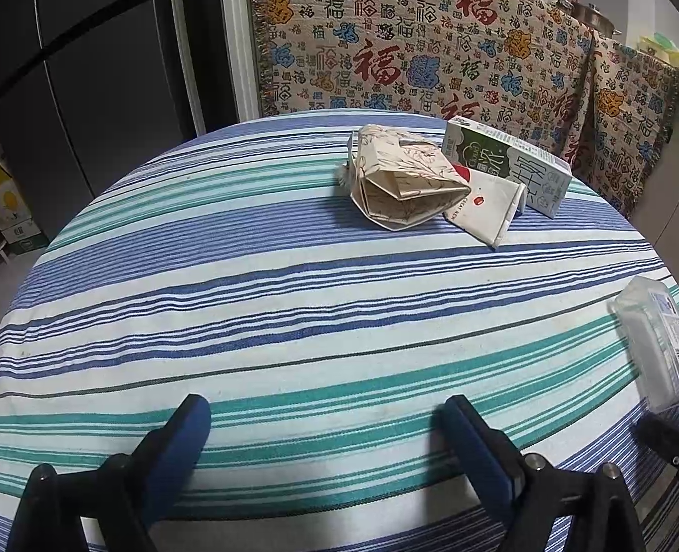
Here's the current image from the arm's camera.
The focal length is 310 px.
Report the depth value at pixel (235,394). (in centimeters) 10.9
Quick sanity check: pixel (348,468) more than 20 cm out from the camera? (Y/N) N
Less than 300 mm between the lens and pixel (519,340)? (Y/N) Y
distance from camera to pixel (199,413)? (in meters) 0.092
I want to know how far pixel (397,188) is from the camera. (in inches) 6.5
